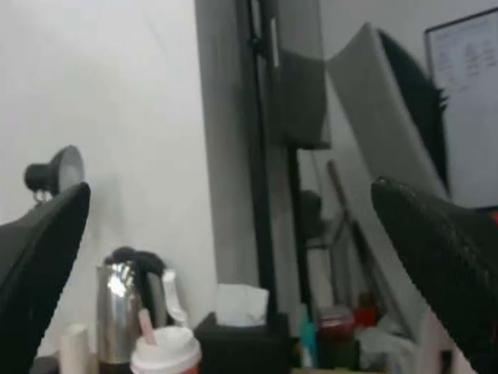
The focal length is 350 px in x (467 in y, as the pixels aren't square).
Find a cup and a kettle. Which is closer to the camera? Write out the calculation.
Cup: at (165, 366), depth: about 41.3 cm
Kettle: at (134, 279), depth: about 86.7 cm
Comparison: 41.3 < 86.7
Closer: cup
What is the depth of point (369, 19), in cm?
271.3
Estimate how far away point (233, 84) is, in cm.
108.3
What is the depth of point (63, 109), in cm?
111.0
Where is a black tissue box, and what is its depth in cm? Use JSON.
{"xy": [245, 359], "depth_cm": 73.4}
